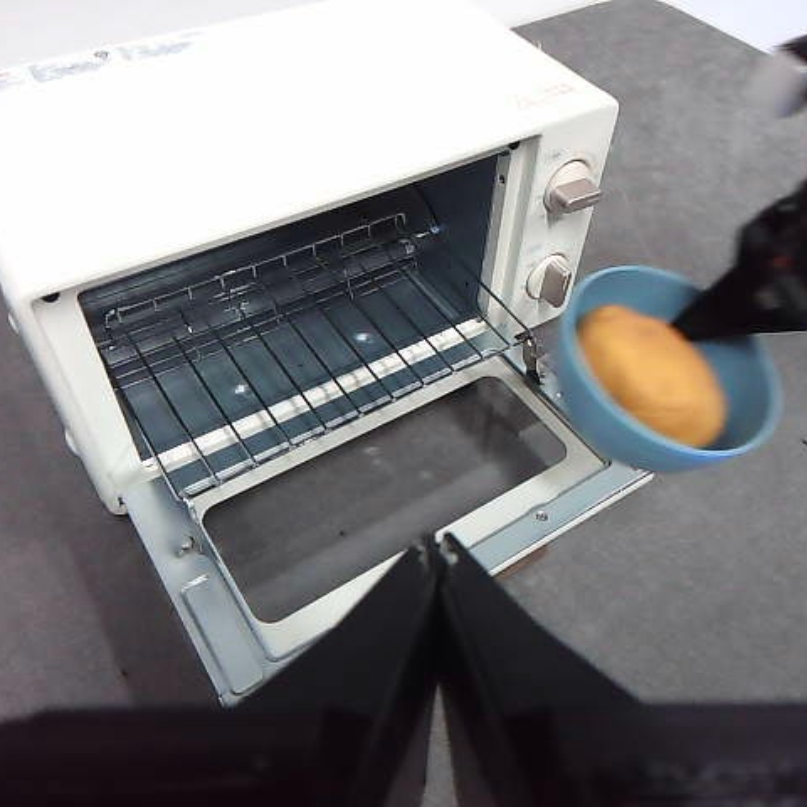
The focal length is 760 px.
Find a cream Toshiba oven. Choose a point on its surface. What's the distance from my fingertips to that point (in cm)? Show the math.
Where the fingertips would meet: at (442, 587), depth ≈ 12.3 cm
Cream Toshiba oven: at (340, 197), depth ≈ 39.6 cm
Forward = object depth − fingertip depth = 39.6 − 12.3 = 27.3 cm
Right of the fingertips ≈ -5.1 cm
Down from the fingertips ≈ -13.7 cm
Straight-line distance = √(forward² + right² + down²) = √(27.3² + (-5.1)² + (-13.7)²) = 31.0 cm
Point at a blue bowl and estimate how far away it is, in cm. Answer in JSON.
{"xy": [646, 290], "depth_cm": 46.8}
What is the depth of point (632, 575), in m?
0.49
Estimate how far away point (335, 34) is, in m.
0.50
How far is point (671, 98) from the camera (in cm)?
90.1
